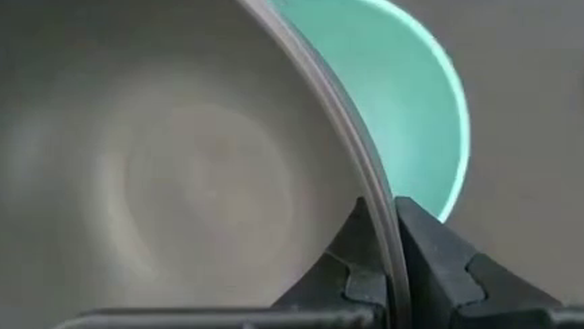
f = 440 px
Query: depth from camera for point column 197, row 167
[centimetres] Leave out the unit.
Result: 14.2
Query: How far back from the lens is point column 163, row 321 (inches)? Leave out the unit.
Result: 1.5
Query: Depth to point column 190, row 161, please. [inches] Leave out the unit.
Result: 5.6
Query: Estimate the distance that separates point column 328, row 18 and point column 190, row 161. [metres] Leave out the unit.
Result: 0.117
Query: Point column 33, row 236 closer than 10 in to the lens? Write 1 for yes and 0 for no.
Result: 1
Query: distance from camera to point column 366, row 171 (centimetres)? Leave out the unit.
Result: 7.9
